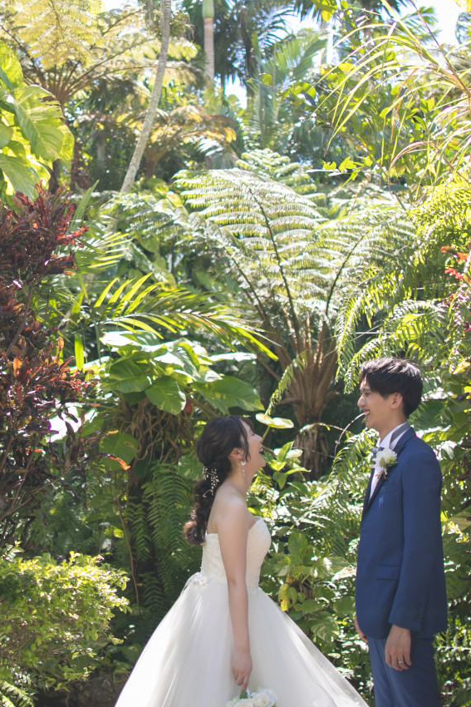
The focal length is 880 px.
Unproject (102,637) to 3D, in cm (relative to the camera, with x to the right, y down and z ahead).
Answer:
(-60, 127, 397)

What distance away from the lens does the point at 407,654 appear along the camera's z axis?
3.40 metres

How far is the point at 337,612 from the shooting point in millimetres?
4918

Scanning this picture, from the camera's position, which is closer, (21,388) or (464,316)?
(21,388)

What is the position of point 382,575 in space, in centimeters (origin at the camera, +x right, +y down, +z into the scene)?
(57, 87, 357)

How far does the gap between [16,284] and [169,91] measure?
13037mm

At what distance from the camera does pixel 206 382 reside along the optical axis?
5668mm

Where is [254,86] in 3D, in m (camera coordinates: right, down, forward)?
(0.41, -5.91, 19.29)

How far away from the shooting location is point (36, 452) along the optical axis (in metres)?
3.46

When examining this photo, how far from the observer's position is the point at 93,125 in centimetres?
1621

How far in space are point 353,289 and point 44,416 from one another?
3845mm

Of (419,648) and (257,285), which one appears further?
(257,285)

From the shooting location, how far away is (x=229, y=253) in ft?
24.2

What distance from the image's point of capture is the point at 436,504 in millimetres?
3489

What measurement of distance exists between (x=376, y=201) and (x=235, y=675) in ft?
14.7

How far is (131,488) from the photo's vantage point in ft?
19.1

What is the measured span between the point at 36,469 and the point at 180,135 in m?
11.7

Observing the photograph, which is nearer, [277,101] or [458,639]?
[458,639]

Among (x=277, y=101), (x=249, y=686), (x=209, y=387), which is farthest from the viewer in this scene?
(x=277, y=101)

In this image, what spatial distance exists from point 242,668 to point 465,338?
211 cm

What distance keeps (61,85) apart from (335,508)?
326 inches

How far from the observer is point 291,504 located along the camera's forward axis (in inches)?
224

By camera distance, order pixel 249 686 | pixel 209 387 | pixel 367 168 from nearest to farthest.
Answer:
pixel 249 686 < pixel 209 387 < pixel 367 168
